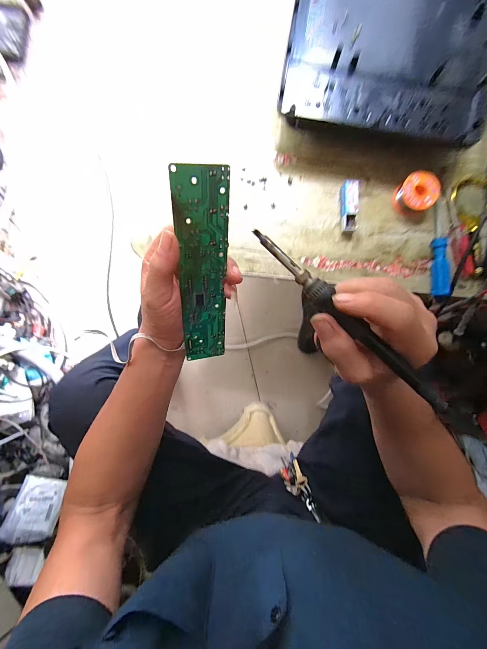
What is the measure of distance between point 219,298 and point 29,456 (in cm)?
91.9

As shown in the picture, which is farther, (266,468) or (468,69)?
(266,468)

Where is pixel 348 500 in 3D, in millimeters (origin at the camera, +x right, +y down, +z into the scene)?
(163, 271, 415)

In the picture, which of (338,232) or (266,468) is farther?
(266,468)

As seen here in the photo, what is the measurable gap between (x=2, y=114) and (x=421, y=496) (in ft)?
4.774

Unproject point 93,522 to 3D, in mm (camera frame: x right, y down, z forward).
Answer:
(-162, 213, 289)

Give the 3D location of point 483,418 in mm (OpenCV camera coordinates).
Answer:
(717, 281, 801)

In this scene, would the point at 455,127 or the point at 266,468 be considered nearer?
the point at 455,127

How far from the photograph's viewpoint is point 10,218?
0.881 m

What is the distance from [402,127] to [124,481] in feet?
1.961

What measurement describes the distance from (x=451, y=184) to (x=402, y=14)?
24.2 centimetres

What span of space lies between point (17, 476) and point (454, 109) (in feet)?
4.281

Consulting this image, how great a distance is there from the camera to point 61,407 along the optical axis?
38.3 cm

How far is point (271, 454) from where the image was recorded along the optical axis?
604mm

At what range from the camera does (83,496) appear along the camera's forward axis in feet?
0.993

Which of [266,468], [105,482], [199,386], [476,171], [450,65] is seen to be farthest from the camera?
[199,386]

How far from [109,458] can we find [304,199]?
17.79 inches

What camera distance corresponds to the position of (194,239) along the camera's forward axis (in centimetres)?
23.4

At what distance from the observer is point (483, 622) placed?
247mm

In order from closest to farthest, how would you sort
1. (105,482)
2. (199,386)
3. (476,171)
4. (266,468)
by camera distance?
1. (105,482)
2. (476,171)
3. (266,468)
4. (199,386)

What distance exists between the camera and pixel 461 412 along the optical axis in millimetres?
769

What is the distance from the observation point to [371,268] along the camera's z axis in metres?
0.427

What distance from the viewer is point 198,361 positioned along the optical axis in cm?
87.6
